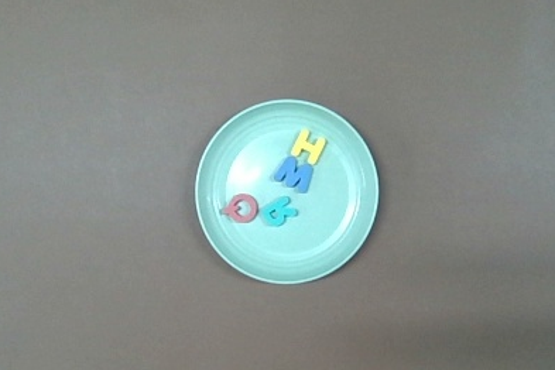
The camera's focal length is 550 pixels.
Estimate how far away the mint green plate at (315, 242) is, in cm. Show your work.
Actual span ≈ 19.9 cm
Opposite edges: (286, 100), (286, 283)
Span in the image = 283 − 100 = 183 px
Depth = focal length × actual span ÷ span in the image = 550 × 19.9 ÷ 183 = 59.8 cm
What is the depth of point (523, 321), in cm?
62.6
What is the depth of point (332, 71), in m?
0.604
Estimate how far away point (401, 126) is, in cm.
60.7
